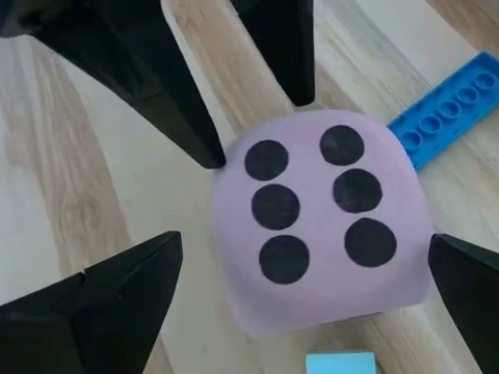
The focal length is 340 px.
The pink die — how wide is it in reality?
Answer: Something like 7.5 cm.
How far are the pink die seen at x=322, y=223 and the small pale blue block seen at x=339, y=358 from each other?
Answer: I'd say 8.0 cm.
